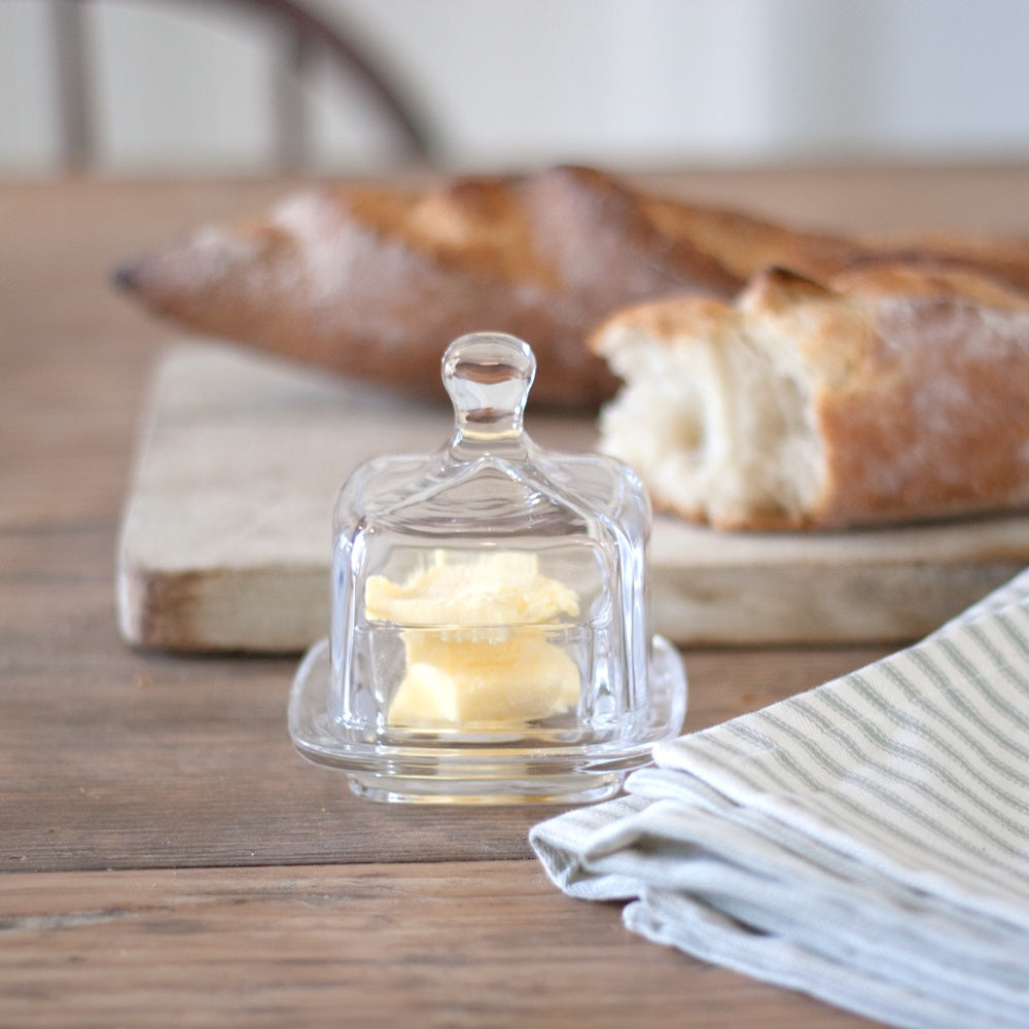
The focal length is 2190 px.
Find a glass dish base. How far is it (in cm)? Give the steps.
Position in the image: (484, 763)
Edges: (298, 750), (681, 729)
Apparent size = sqrt((681 - 298)^2 + (750 - 729)^2) = 384 px
Physical size ≈ 9.2 cm
Depth = focal length * physical size / apparent size = 2190 * 9.2 / 384 = 52.5 cm
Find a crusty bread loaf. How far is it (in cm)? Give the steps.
Position in the image: (456, 271)
Edges: (127, 286), (852, 245)
Apparent size = sqrt((852 - 127)^2 + (286 - 245)^2) = 726 px
Physical size ≈ 26.7 cm
Depth = focal length * physical size / apparent size = 2190 * 26.7 / 726 = 80.5 cm
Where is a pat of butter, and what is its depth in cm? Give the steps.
Position in the image: (477, 640)
Edges: (366, 613), (576, 667)
Apparent size = sqrt((576 - 366)^2 + (667 - 613)^2) = 217 px
Physical size ≈ 5.2 cm
Depth = focal length * physical size / apparent size = 2190 * 5.2 / 217 = 52.5 cm
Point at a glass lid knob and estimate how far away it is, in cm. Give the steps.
Position in the image: (488, 385)
Edges: (487, 439), (489, 332)
Apparent size = sqrt((489 - 487)^2 + (439 - 332)^2) = 107 px
Physical size ≈ 2.6 cm
Depth = focal length * physical size / apparent size = 2190 * 2.6 / 107 = 53.2 cm
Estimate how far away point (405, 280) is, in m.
0.799
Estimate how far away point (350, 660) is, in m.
0.540
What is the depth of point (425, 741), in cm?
51.8
